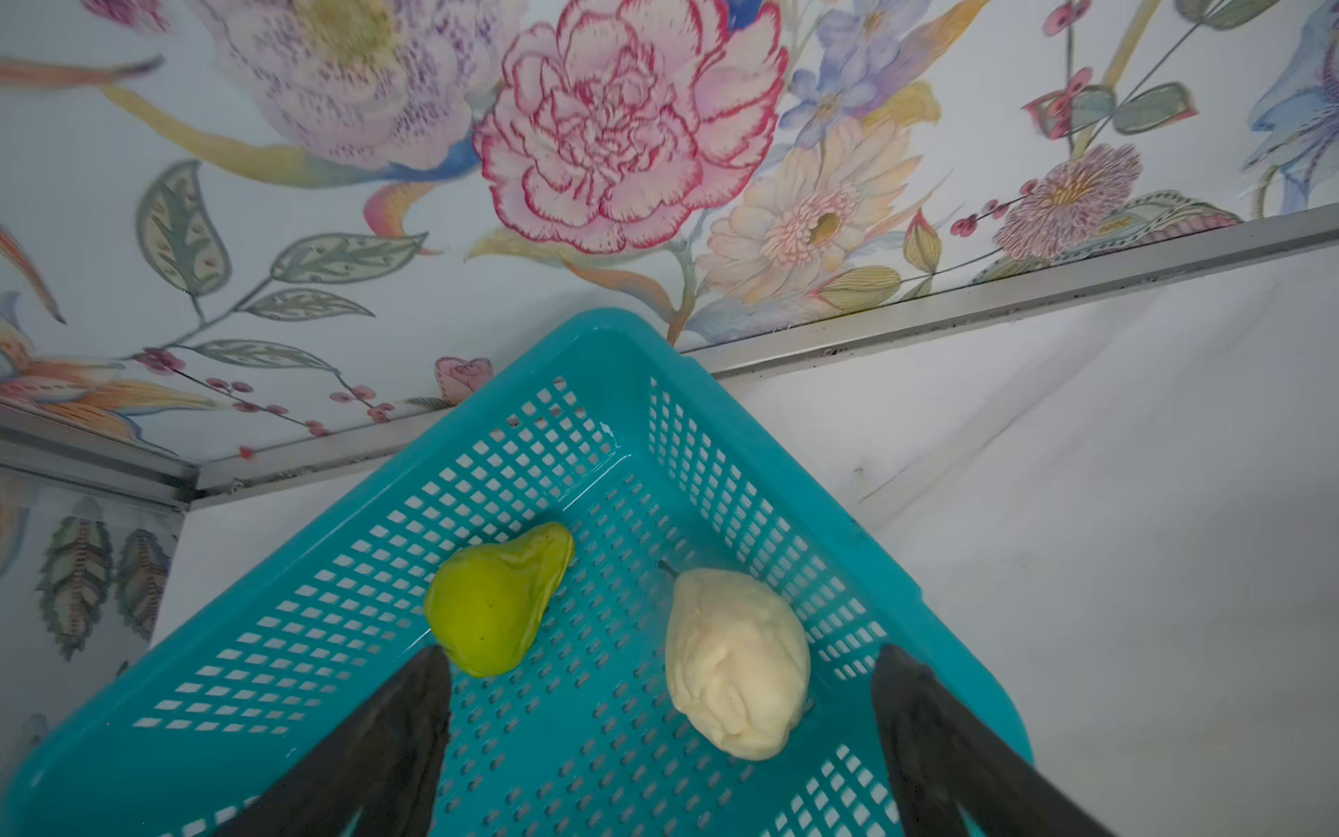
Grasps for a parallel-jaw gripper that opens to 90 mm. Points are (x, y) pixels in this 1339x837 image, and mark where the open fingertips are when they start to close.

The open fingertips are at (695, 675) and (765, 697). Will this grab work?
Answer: No

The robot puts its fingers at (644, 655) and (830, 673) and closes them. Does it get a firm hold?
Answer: No

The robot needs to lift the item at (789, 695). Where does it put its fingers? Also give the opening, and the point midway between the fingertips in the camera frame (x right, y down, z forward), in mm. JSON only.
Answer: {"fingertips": [[654, 610], [823, 712]], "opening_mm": 90, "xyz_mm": [35, 116, 231]}

